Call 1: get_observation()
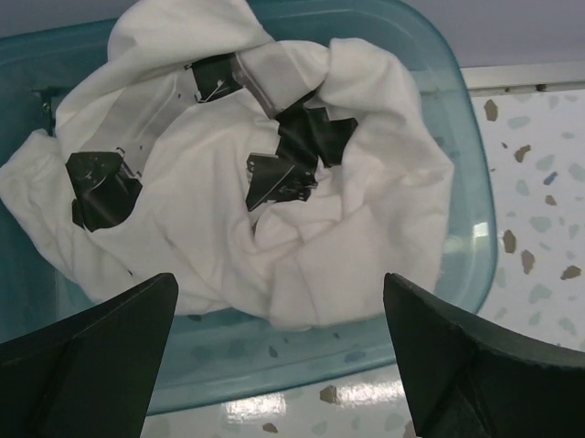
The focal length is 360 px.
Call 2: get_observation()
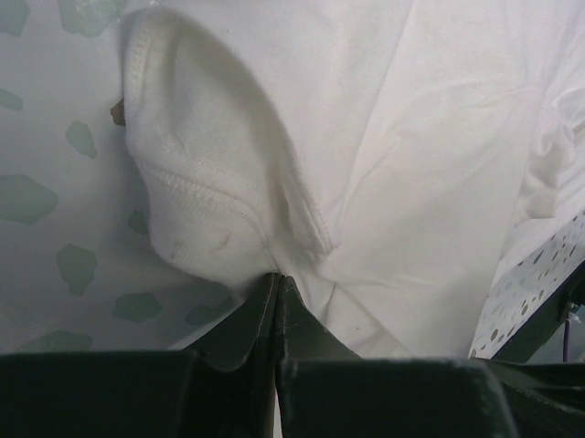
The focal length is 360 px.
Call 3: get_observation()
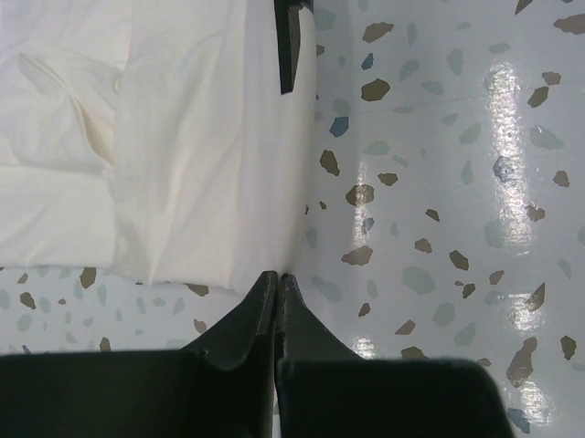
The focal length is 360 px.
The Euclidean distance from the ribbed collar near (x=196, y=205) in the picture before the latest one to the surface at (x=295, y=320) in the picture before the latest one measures four centimetres.
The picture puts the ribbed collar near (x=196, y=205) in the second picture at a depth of ten centimetres.
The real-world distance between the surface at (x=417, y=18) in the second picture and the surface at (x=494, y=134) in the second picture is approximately nine centimetres.
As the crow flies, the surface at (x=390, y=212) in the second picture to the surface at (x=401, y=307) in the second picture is six centimetres.
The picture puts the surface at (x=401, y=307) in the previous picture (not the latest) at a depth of twenty centimetres.
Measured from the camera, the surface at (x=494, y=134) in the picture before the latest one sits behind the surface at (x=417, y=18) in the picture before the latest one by six centimetres.
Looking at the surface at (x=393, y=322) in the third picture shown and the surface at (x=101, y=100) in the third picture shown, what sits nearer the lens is the surface at (x=393, y=322) in the third picture shown.
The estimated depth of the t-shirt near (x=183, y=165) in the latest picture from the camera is twenty-seven centimetres.
